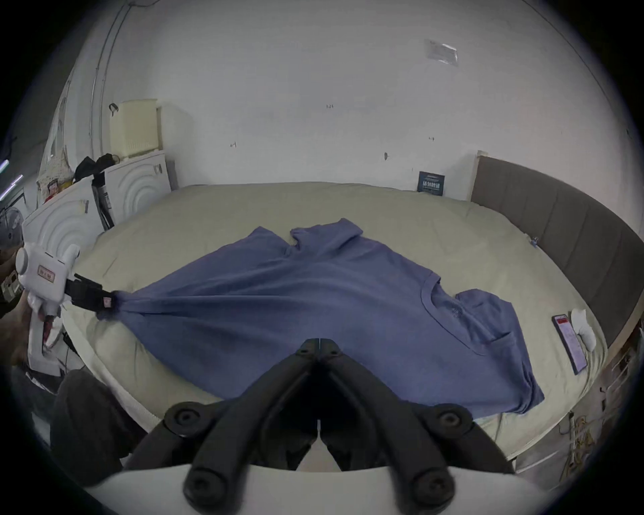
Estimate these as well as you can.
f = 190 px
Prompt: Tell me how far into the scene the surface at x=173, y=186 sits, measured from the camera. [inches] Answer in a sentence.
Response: In camera coordinates, the surface at x=173, y=186 has a depth of 49.4 in.

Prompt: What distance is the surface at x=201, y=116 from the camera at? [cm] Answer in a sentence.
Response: The depth of the surface at x=201, y=116 is 93.0 cm.

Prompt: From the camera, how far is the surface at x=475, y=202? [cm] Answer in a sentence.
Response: The z-distance from the camera to the surface at x=475, y=202 is 85.9 cm.

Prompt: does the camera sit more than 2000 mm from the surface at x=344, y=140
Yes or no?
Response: no

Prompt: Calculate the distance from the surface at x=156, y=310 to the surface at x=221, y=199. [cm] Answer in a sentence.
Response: Measured point to point, the surface at x=156, y=310 and the surface at x=221, y=199 are 68.1 cm apart.

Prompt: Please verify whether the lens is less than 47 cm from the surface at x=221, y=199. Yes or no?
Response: no

